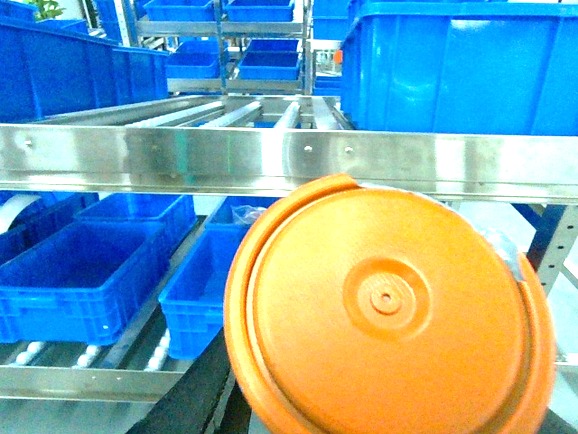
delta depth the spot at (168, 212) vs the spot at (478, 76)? 81.5 cm
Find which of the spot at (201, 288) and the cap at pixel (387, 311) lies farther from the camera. the spot at (201, 288)
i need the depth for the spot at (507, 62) 45.6 cm
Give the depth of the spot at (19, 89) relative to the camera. 62.1 cm
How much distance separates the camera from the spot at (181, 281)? 89.6 cm
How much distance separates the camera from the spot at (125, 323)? 92.7 cm
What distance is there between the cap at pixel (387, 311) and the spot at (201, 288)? 106.2 cm
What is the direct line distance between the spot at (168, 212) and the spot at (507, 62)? 110.2 cm
